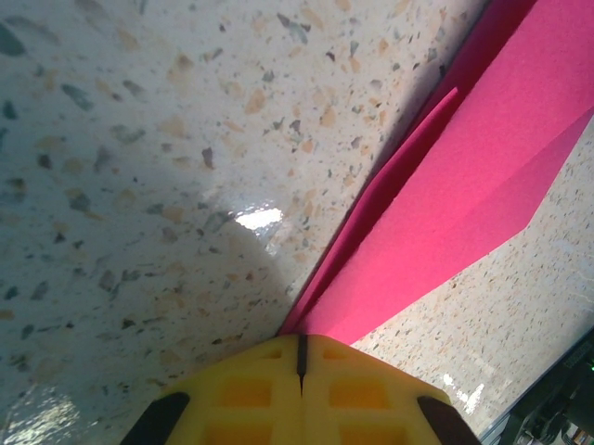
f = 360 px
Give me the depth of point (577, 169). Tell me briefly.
Looks like 160 millimeters.
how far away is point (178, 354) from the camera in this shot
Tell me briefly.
Maybe 73 millimeters.
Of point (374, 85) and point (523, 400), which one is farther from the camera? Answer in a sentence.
Point (523, 400) sits farther back.
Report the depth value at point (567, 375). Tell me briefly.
319 millimeters or so.
